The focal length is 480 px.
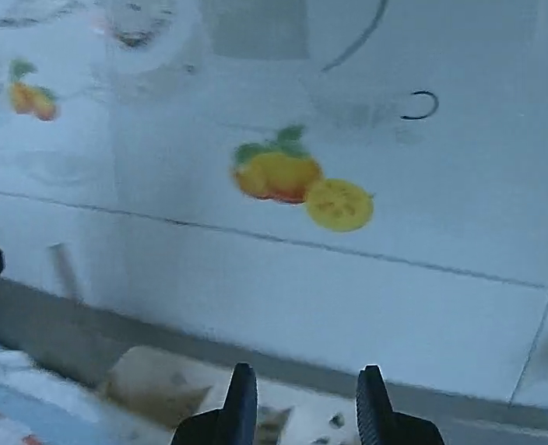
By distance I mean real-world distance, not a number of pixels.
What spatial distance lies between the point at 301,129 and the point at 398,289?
128mm

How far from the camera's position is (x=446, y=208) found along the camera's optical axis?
0.949 feet

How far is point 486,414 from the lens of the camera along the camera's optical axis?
0.32 m

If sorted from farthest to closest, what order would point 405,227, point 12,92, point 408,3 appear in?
1. point 12,92
2. point 405,227
3. point 408,3

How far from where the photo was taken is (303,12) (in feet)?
0.89

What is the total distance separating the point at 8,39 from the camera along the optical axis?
354 mm

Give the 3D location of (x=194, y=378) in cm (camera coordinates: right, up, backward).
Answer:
(-6.0, -11.5, -34.0)

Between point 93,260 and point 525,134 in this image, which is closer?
point 525,134

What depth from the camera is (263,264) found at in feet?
1.16

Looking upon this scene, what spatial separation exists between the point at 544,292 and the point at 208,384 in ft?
0.81

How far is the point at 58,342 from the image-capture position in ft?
1.51

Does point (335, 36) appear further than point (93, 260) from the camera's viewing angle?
No

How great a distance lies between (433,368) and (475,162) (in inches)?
6.42

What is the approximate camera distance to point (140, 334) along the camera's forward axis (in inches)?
16.39

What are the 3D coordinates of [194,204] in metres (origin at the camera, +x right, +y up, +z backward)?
(-0.059, 0.014, -0.354)

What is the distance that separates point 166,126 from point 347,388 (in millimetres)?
241

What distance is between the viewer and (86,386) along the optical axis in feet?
1.53

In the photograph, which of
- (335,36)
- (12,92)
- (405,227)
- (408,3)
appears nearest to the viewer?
(408,3)

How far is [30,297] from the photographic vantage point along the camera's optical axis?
18.12 inches

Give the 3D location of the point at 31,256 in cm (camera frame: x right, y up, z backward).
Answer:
(-25.2, -3.1, -45.3)

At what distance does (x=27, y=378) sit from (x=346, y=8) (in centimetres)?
47.0

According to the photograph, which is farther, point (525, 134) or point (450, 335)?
point (450, 335)

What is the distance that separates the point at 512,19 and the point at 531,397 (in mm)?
275
